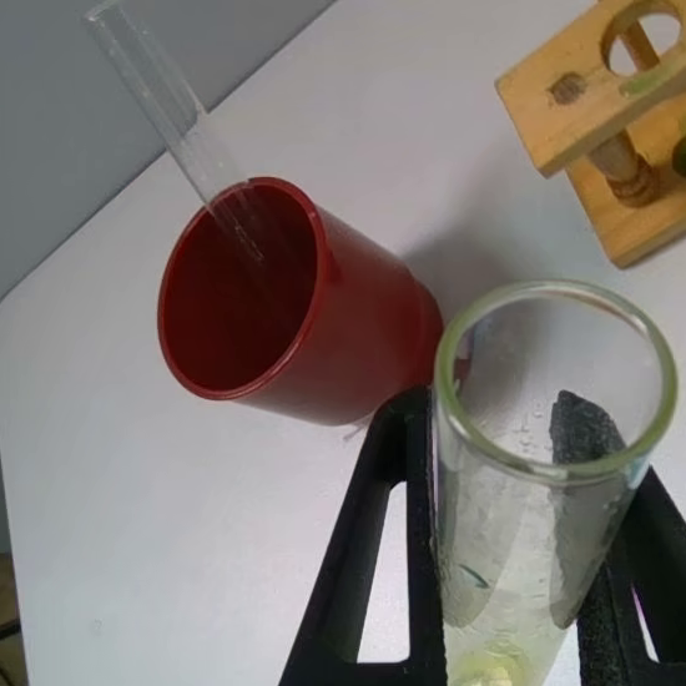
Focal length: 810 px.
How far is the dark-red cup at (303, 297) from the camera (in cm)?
28.2
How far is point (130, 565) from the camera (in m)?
0.433
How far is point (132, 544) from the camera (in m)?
0.435
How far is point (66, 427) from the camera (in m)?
0.486
